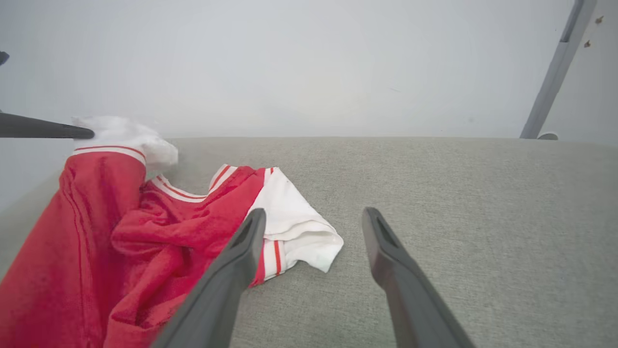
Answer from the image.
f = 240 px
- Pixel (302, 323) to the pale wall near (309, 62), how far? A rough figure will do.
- It comes to 18 inches.
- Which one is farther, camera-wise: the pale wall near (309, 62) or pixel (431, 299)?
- The pale wall near (309, 62) is deeper.
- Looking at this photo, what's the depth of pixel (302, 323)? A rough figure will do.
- Approximately 7 inches.
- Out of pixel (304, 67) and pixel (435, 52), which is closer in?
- Pixel (435, 52), I think.
